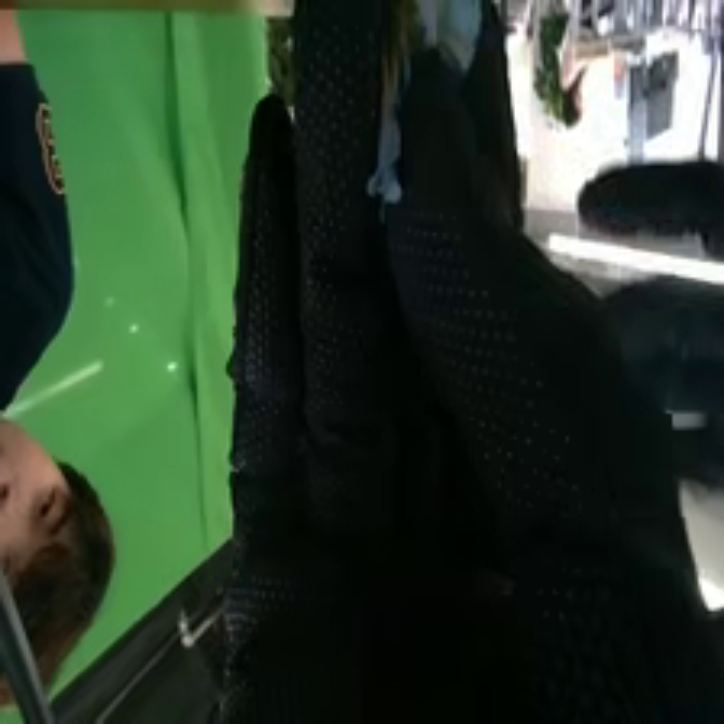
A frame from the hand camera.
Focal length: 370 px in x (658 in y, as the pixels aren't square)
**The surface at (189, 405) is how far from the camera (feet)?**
4 feet

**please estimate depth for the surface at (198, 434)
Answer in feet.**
5 feet

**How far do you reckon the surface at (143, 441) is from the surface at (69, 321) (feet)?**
1 foot

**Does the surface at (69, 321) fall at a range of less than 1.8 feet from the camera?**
no

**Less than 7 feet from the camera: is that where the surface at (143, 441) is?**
yes

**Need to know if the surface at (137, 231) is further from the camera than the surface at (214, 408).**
no

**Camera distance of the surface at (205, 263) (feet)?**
4 feet

